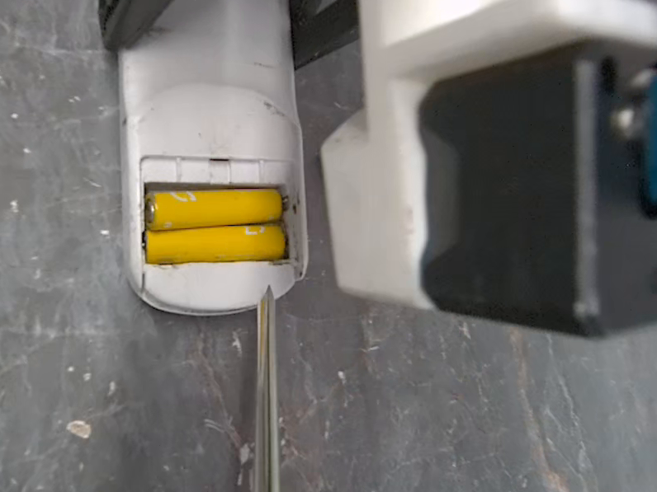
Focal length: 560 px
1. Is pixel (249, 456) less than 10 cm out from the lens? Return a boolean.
False
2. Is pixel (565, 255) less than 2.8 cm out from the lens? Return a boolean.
False
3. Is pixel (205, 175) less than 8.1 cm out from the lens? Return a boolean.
False
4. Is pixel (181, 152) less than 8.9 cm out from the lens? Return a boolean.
False
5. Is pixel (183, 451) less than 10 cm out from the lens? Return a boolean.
False
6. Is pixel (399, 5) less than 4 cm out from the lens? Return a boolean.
False
